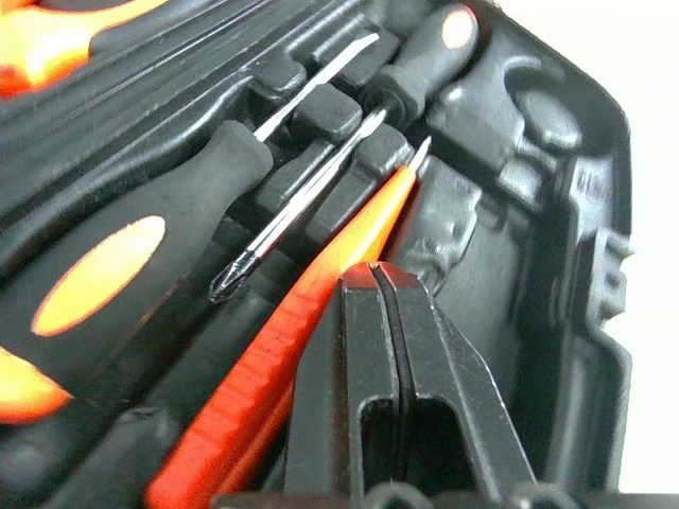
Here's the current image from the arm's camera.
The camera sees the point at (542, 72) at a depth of 19.1 cm.
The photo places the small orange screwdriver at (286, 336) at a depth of 8.7 cm.
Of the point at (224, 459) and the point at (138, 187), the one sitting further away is the point at (138, 187).
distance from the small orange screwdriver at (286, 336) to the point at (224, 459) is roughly 2.5 cm
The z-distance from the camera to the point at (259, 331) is 9.5 cm.
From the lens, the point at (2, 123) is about 8.4 cm away.
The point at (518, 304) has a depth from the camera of 13.9 cm.
